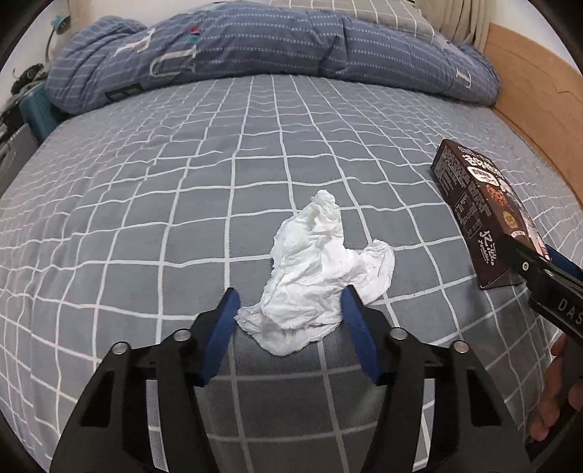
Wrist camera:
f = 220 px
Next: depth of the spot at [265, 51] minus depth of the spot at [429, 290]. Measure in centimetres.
About 28.0 centimeters

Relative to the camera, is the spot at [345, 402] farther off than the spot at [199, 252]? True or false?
False

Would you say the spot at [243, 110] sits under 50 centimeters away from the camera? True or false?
True

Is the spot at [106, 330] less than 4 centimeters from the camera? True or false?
False

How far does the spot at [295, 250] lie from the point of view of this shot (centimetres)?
About 11.2 centimeters

